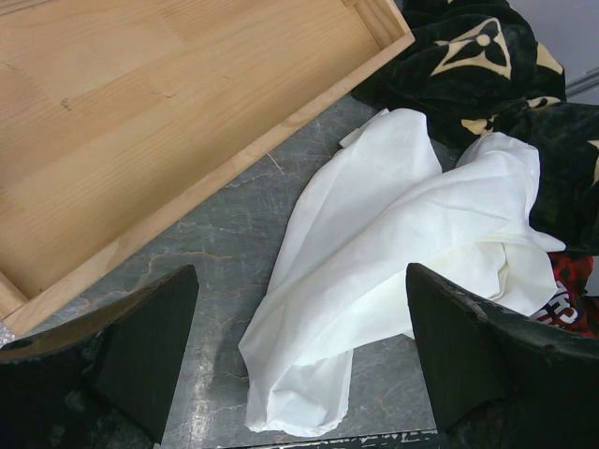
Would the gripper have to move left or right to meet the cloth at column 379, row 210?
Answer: right
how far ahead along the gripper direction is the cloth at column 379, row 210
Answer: about 8.1 in
